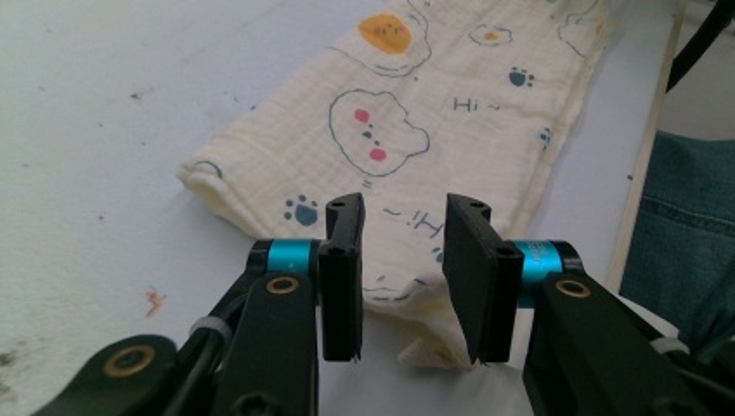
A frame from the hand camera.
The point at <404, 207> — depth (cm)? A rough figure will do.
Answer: 18 cm
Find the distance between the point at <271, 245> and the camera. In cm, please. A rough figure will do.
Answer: 8 cm
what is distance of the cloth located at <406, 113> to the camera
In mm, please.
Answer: 210 mm
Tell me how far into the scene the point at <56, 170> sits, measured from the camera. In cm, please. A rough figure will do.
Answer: 19 cm
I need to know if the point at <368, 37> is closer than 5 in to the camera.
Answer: nope
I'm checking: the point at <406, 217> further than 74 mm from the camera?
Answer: yep
